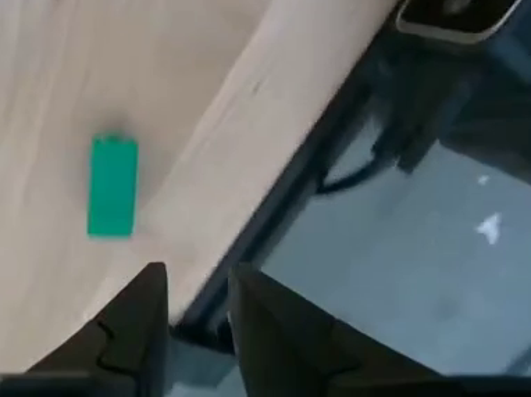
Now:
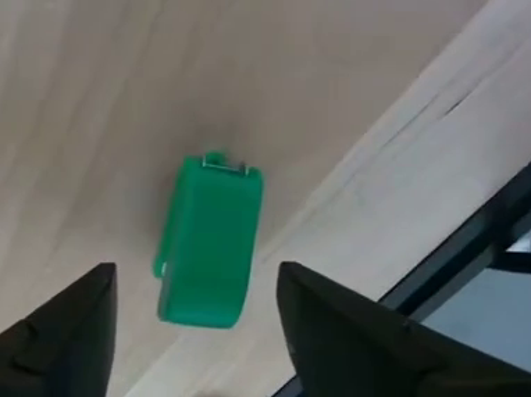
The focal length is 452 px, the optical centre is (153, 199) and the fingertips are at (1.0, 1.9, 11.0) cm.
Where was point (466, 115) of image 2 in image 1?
[265, 94]
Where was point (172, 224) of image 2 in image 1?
[93, 177]
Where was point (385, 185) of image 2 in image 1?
[228, 142]
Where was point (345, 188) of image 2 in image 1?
[203, 144]
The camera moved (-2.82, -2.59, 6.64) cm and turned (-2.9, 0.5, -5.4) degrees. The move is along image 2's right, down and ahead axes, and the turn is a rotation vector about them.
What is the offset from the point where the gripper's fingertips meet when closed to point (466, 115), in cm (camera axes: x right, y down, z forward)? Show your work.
Match in image 1: (265, 94)
Lens distortion: small
Without the rotation = (265, 94) rotated by (2.9, -0.5, 5.4) degrees = (273, 81)
Shift in x = 273 - 466 = -193 px
Pixels from centre = 273 - 153 = 120 px
Depth = (focal length × move right - pixels from centre × move ahead) / shift = (452 × (-2.82) - 120 × 6.64) / (-193) = (-1274.64 - 796.8) / (-193) = -2071.44 / (-193) = 10.7 cm
Right of the camera = (x - centre x) × depth / focal length = (466 - 153) × 10.7 / 452 = 7.4 cm
Down from the camera = (y - centre y) × depth / focal length = (115 - 199) × 10.7 / 452 = -2.0 cm
Offset = (right, down, depth) - fingertips = (7.4, -2.0, 10.7) - (1.0, 1.9, 11.0) = (6.4, -3.9, -0.3) cm
Between the fingers? no
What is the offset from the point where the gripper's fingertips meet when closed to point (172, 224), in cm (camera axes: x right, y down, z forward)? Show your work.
Match in image 1: (93, 177)
Lens distortion: small
Without the rotation = (93, 177) rotated by (2.9, -0.5, 5.4) degrees = (92, 148)
Shift in x = 92 - 172 = -80 px
Pixels from centre = 92 - 153 = -61 px
Depth = (focal length × move right - pixels from centre × move ahead) / shift = (452 × (-2.82) - (-61) × 6.64) / (-80) = (-1274.64 - (-405.04)) / (-80) = -869.6 / (-80) = 10.9 cm
Right of the camera = (x - centre x) × depth / focal length = (172 - 153) × 10.9 / 452 = 0.5 cm
Down from the camera = (y - centre y) × depth / focal length = (224 - 199) × 10.9 / 452 = 0.6 cm
Offset = (right, down, depth) - fingertips = (0.5, 0.6, 10.9) - (1.0, 1.9, 11.0) = (-0.5, -1.3, -0.1) cm
Between the fingers? maybe
